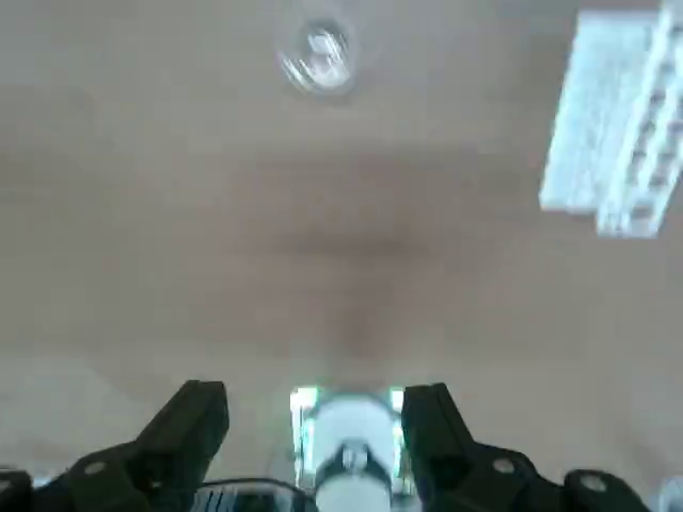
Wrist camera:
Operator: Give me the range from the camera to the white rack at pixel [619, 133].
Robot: Approx. 454 mm.
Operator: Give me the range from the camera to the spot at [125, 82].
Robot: Approx. 510 mm.
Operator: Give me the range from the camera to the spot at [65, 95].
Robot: Approx. 518 mm.
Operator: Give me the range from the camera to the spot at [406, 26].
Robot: Approx. 477 mm.
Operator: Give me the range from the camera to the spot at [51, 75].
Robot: Approx. 508 mm.
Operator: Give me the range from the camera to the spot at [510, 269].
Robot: Approx. 607 mm.
